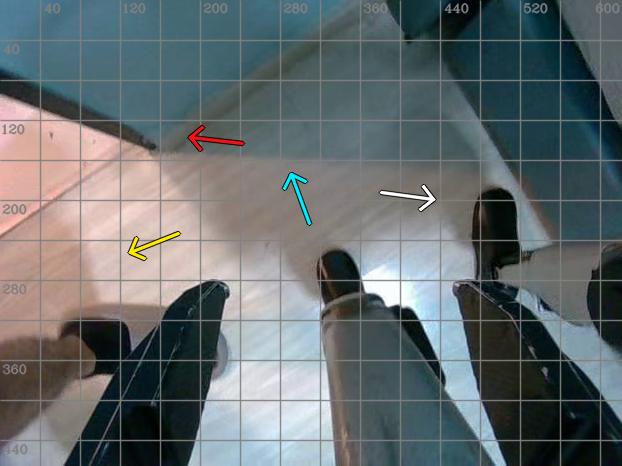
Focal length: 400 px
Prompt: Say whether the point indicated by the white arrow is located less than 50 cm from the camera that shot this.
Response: Nope.

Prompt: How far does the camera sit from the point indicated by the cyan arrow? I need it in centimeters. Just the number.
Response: 63.1

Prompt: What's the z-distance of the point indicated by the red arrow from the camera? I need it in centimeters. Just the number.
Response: 62.2

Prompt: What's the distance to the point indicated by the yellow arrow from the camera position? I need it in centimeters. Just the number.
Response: 63.3

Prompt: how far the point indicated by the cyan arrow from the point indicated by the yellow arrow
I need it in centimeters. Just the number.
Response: 28.8

